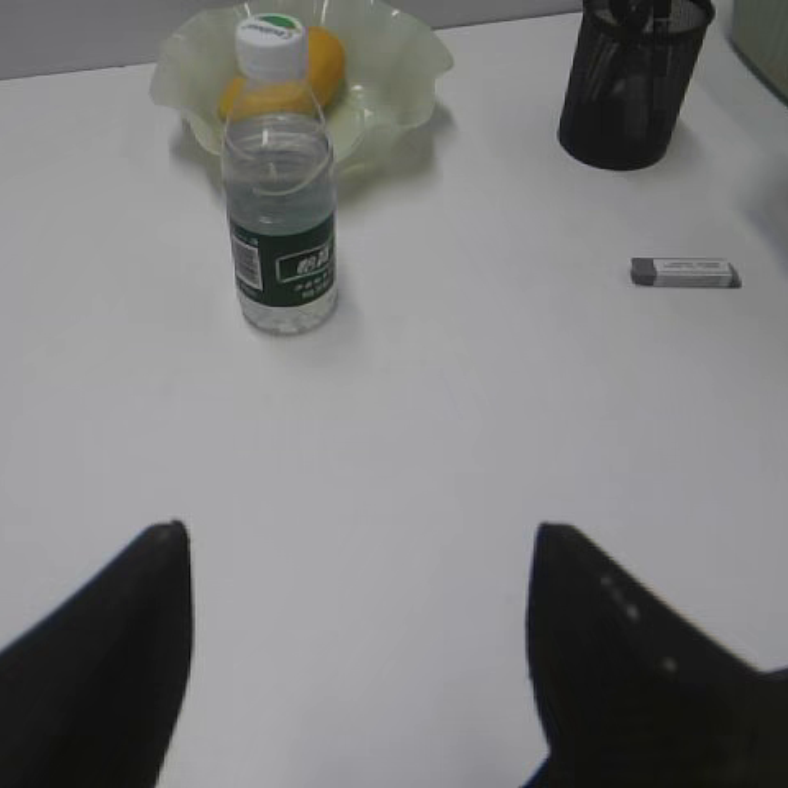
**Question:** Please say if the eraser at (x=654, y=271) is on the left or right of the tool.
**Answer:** Right

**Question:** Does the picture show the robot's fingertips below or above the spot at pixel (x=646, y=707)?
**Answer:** Above

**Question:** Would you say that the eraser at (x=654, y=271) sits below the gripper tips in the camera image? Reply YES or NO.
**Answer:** NO

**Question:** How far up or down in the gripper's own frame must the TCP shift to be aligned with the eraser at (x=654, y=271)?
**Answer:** Down 5 cm

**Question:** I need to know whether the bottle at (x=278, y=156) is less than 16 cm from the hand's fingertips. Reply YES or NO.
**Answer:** NO

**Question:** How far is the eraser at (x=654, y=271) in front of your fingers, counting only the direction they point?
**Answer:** 38 cm

